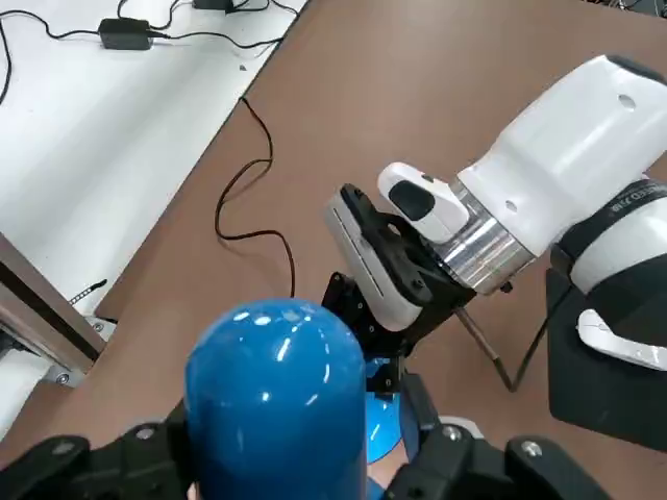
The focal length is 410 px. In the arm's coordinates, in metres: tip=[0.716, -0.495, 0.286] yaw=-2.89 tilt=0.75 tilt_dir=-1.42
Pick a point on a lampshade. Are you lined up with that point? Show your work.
Lampshade: pixel (273, 386)
Spot straight below the gripper: (314, 386)
Gap right in the picture ~ -0.011 m
Gap up in the picture ~ -0.016 m
Picture right, in the arm's axes = (cos(yaw), sin(yaw)) = (cos(-2.89), sin(-2.89)) = (-0.969, -0.249)
Picture up, in the arm's axes = (-sin(yaw), cos(yaw)) = (0.249, -0.969)
Move = gap right * picture right + gap up * picture up = -0.011 * (-0.969, -0.249) + (-0.016) * (0.249, -0.969) = (0.007, 0.018) m
Target = tip + move = (0.716, -0.495) + (0.007, 0.018) = (0.723, -0.477) m
Distance to move = sqrt(0.007**2 + 0.018**2) = 0.019 m
Lined up (within 0.02 m)? 0.019 < 0.02, so yes
